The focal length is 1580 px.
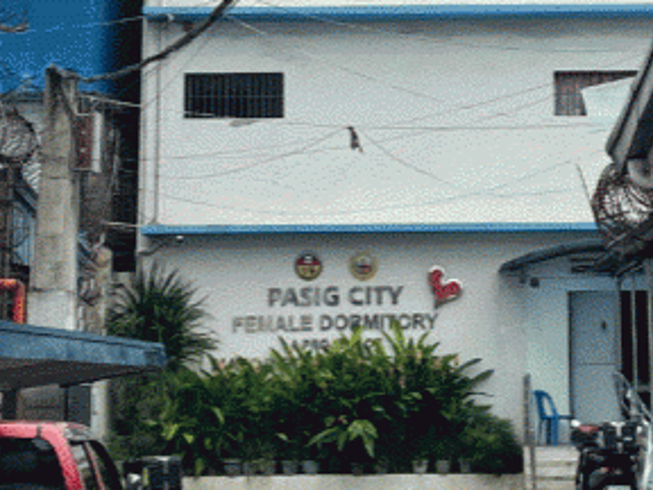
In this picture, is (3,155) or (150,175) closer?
(3,155)

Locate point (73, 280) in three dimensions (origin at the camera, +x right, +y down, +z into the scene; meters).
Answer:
(-2.84, 0.40, 17.74)

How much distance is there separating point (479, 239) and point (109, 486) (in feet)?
47.5

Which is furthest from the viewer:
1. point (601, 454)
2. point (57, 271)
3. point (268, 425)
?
point (268, 425)

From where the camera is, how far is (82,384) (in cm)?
1762

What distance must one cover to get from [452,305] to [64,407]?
7267mm

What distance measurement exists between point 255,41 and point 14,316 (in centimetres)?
728

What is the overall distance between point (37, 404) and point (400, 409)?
4.98 m

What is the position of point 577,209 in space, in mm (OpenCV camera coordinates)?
(3730, -524, 23720)

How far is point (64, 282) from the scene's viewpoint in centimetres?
1760

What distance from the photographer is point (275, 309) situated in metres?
23.5

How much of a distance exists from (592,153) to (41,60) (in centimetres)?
843

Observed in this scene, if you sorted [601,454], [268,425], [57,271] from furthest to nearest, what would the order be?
[268,425]
[57,271]
[601,454]

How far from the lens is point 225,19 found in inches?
940

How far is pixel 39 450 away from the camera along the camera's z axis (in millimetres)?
8625

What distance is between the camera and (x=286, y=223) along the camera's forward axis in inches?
938

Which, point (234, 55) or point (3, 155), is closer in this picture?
point (3, 155)

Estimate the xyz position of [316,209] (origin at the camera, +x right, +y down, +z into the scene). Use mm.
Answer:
(-155, -531, 23958)

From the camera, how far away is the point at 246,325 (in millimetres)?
23461

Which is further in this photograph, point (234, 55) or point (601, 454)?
point (234, 55)

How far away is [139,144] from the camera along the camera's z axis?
24.1 meters

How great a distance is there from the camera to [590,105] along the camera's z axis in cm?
1798

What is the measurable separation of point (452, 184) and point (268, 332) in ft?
11.6
